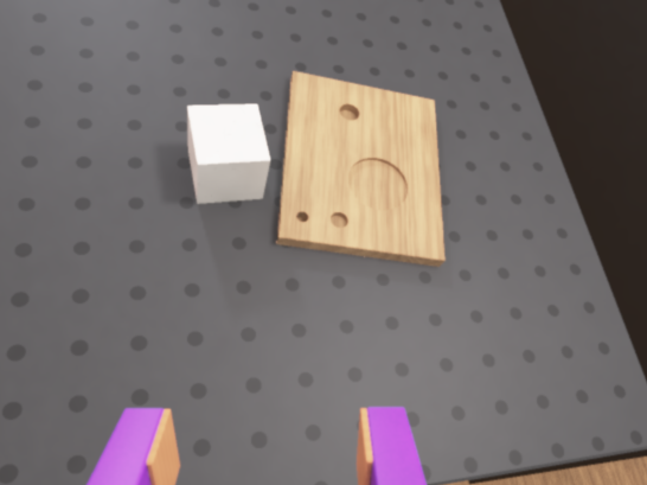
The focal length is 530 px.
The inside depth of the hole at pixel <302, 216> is 0.8cm.
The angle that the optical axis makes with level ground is 59 deg.
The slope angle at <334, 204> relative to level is 0 deg.
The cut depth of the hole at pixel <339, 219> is 0.5cm.
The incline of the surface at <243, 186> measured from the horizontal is 90 deg.
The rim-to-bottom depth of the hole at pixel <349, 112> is 0.8cm.
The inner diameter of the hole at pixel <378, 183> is 4.8cm.
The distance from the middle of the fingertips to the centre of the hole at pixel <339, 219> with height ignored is 19.4cm.
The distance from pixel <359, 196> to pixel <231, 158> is 10.5cm.
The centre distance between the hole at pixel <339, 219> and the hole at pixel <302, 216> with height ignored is 2.7cm.
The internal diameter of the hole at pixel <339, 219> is 1.3cm.
